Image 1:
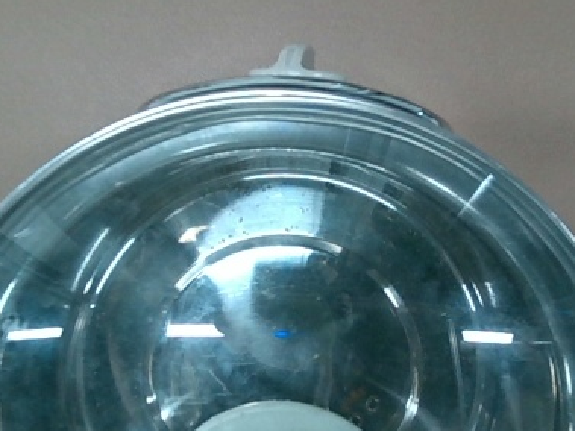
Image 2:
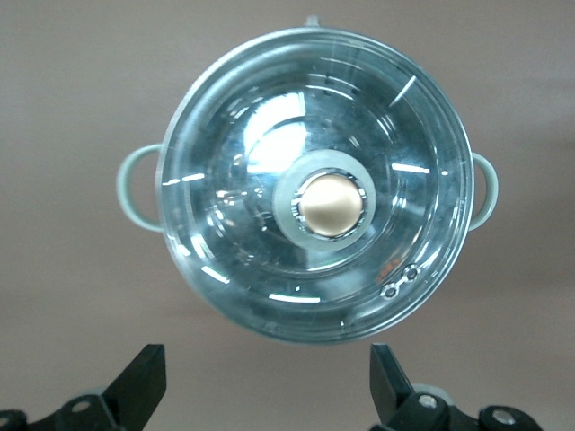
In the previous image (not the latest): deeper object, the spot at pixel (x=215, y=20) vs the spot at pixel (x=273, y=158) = the spot at pixel (x=215, y=20)
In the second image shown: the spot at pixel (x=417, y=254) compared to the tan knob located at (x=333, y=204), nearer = the tan knob located at (x=333, y=204)
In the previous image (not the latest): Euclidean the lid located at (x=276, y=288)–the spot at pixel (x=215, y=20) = 7.0 inches
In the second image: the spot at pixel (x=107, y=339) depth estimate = 16.6 inches
